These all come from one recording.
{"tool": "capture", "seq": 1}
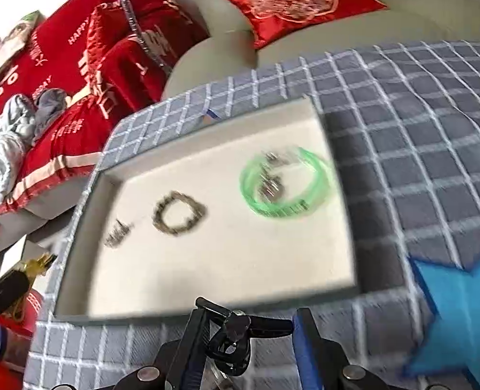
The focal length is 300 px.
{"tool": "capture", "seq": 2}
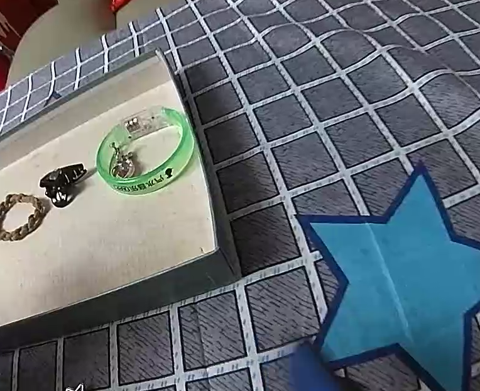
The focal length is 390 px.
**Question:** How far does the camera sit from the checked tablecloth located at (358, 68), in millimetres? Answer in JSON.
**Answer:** {"result_mm": 275}

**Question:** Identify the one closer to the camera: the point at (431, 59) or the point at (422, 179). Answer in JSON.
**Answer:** {"result": "point at (422, 179)"}

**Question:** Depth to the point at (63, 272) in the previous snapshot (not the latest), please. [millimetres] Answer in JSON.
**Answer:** {"result_mm": 277}

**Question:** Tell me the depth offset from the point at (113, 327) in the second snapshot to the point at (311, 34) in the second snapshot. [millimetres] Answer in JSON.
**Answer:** {"result_mm": 101}

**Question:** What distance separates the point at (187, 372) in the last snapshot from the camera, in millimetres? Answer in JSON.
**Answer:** {"result_mm": 181}

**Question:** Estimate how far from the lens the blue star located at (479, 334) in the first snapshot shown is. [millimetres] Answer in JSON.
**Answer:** {"result_mm": 126}

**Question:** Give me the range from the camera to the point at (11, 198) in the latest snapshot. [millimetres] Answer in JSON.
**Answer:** {"result_mm": 291}

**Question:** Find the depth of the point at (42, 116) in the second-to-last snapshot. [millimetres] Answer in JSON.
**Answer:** {"result_mm": 1256}

